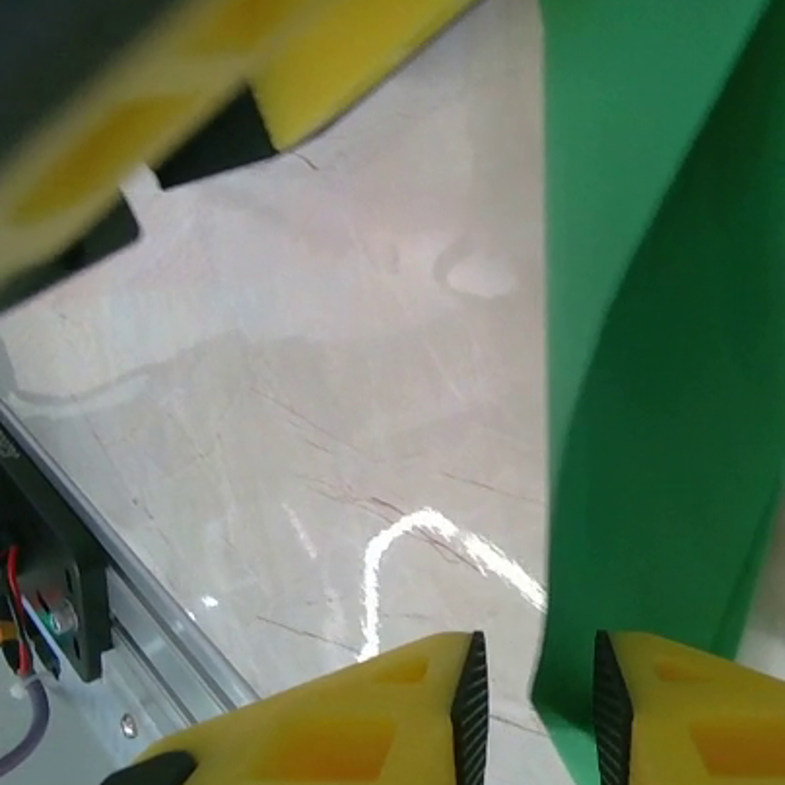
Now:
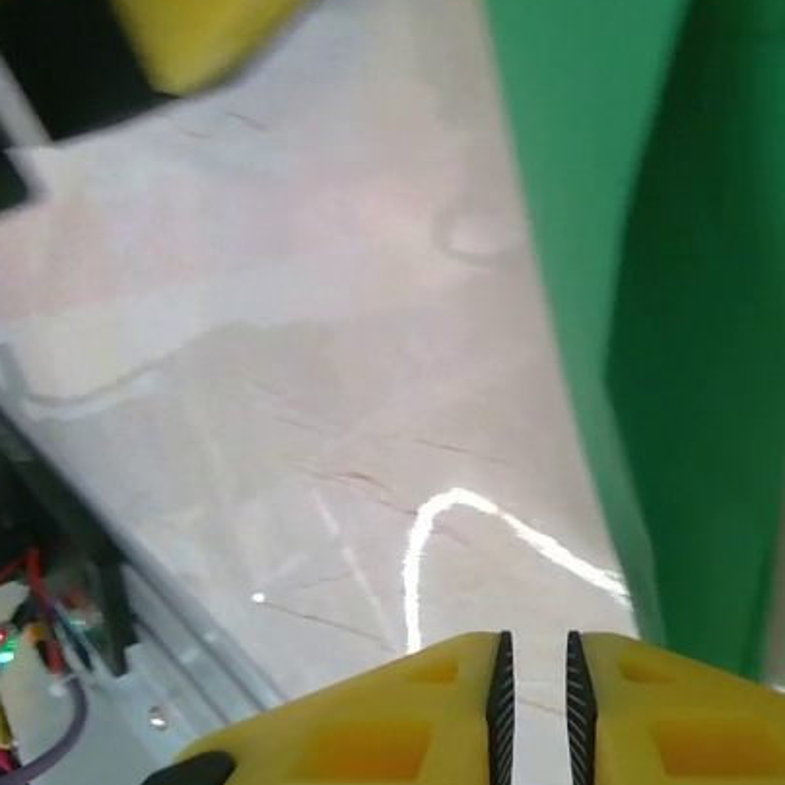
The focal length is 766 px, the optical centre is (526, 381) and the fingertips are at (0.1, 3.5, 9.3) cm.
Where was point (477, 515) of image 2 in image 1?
[445, 534]
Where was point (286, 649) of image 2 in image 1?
[263, 656]
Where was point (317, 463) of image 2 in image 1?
[302, 473]
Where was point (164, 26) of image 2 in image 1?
[289, 98]
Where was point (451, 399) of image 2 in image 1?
[434, 423]
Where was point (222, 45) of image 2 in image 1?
[329, 111]
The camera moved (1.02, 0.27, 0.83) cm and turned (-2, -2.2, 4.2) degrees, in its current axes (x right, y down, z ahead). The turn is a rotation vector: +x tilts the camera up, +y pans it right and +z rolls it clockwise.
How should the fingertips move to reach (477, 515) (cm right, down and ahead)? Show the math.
In image 1: (445, 534)
Lens distortion: small
Without the rotation = (445, 534) rotated by (2, 2.2, -4.2) degrees = (485, 510)
Shift in x = 485 - 477 = 8 px, too small to triangulate
Depth ≈ 12.6 cm
Right of the camera = (x - centre x) * depth / focal length = (477 - 526) * 12.6 / 766 = -0.8 cm
Down from the camera = (y - centre y) * depth / focal length = (515 - 381) * 12.6 / 766 = 2.2 cm
Offset = (right, down, depth) - fingertips = (-0.8, 2.2, 12.6) - (0.1, 3.5, 9.3) = (-0.9, -1.3, 3.3) cm
Between the fingers? no
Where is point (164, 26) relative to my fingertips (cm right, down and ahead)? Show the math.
In image 1: (289, 98)
Lens distortion: small
Without the rotation = (289, 98) rotated by (2, 2.2, -4.2) degrees = (297, 88)
Shift in x = 297 - 164 = 133 px
Pixels from centre = 297 - 526 = -229 px
Depth = (focal length * move right - pixels from centre * move ahead) / shift = (766 * 1.02 - (-229) * 0.83) / 133 = (781.32 - (-190.07)) / 133 = 971.39 / 133 = 7.3 cm
Right of the camera = (x - centre x) * depth / focal length = (164 - 526) * 7.3 / 766 = -3.4 cm
Down from the camera = (y - centre y) * depth / focal length = (26 - 381) * 7.3 / 766 = -3.4 cm
Offset = (right, down, depth) - fingertips = (-3.4, -3.4, 7.3) - (0.1, 3.5, 9.3) = (-3.5, -6.9, -2.0) cm
Between the fingers? no
